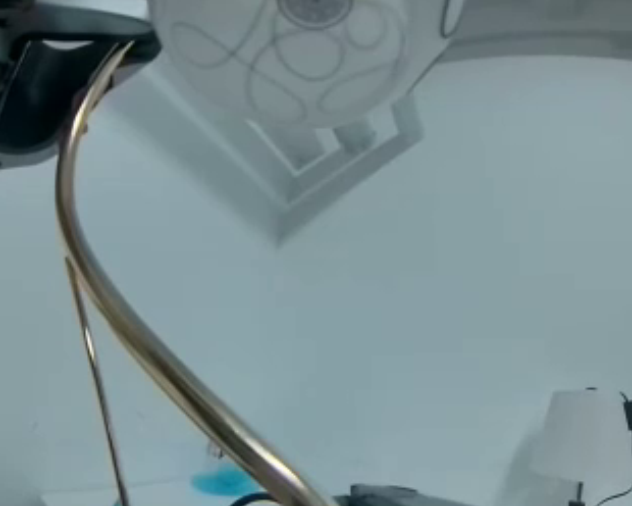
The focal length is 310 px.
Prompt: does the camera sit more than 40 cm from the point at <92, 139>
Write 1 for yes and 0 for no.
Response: 1

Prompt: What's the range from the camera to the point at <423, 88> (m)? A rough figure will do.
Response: about 1.21 m

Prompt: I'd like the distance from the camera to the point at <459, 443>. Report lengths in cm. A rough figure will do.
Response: about 57 cm

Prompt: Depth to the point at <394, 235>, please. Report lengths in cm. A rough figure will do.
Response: about 92 cm

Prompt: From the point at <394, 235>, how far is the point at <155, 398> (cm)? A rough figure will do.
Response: about 79 cm

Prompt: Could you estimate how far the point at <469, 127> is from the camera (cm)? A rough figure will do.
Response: about 100 cm

